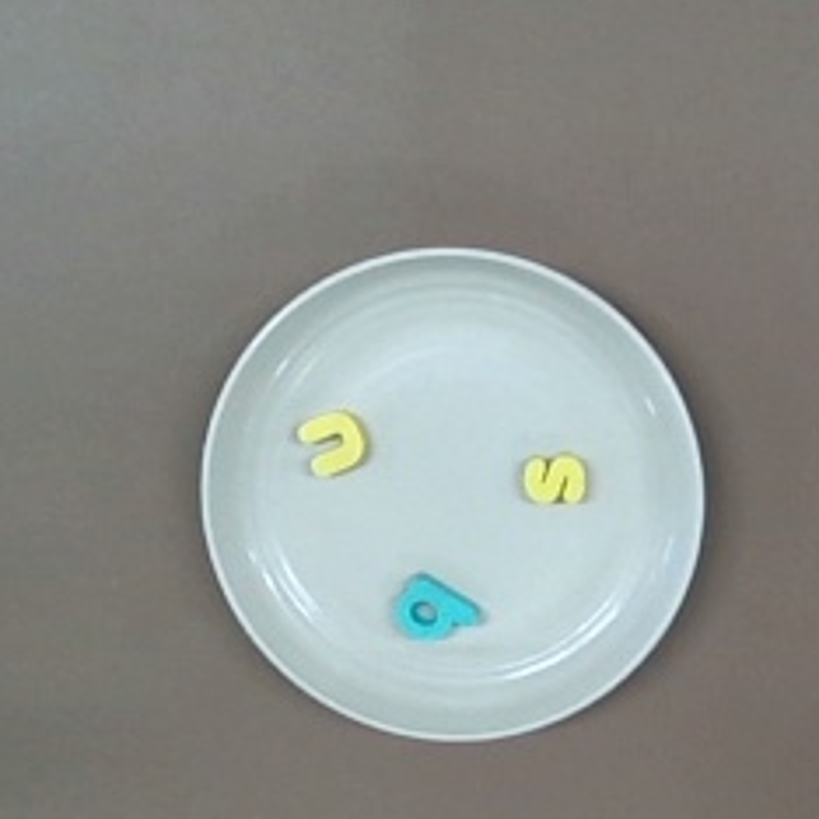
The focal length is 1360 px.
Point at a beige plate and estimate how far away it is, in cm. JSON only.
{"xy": [516, 670], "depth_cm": 56.4}
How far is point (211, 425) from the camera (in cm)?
52.9
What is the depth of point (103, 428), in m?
0.56
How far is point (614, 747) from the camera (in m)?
0.58
